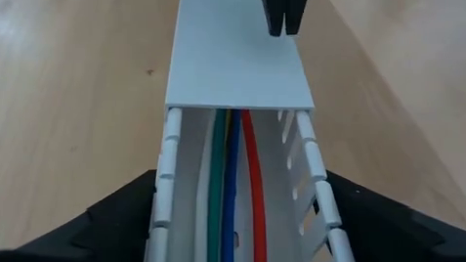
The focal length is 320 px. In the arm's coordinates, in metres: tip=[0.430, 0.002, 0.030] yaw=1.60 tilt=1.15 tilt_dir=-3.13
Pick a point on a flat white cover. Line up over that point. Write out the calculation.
Flat white cover: pixel (233, 48)
Where the gripper would land: (237, 216)
Error right in the picture ≈ -0.001 m
Error up in the picture ≈ 0.053 m
Picture right, in the arm's axes = (cos(yaw), sin(yaw)) = (cos(1.60), sin(1.60)) = (-0.029, 1.000)
Picture up, in the arm's axes = (-sin(yaw), cos(yaw)) = (-1.000, -0.029)
Move = error right * picture right + error up * picture up = -0.001 * (-0.029, 1.000) + 0.053 * (-1.000, -0.029) = (-0.053, -0.003) m
Target = tip + move = (0.430, 0.002) + (-0.053, -0.003) = (0.377, -0.001) m
Length of the move = sqrt((-0.053)^2 + (-0.003)^2) = 0.053 m
Lined up before moving (within 0.02 m)? 0.053 >= 0.02, so no
